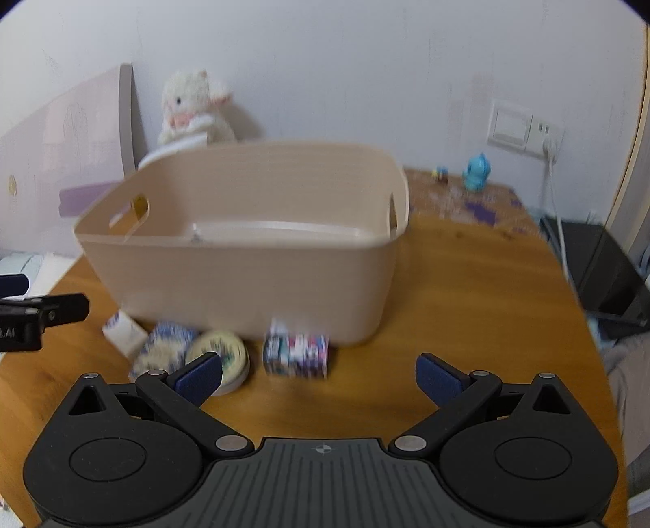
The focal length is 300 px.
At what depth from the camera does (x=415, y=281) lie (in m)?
0.32

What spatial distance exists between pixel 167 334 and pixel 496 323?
0.32 m

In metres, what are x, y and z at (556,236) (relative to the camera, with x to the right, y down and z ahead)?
(0.453, -0.095, 0.456)

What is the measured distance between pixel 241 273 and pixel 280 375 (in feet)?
0.32

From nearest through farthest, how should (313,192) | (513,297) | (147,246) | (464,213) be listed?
(147,246) → (513,297) → (313,192) → (464,213)

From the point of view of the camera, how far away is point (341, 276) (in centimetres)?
18.7

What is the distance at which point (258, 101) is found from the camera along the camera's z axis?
0.53m

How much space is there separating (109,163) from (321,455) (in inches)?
31.35

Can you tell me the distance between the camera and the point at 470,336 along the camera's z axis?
10.34 inches

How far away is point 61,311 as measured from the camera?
133 mm

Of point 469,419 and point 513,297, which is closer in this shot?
point 469,419

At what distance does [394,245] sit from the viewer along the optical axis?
0.603ft

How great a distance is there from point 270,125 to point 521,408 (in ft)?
2.07

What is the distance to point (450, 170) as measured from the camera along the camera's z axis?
1.789ft

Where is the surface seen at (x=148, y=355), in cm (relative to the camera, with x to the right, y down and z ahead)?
(-14.7, 6.0, 22.4)

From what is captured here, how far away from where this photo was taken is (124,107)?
1.652 ft

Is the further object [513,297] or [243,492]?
[513,297]
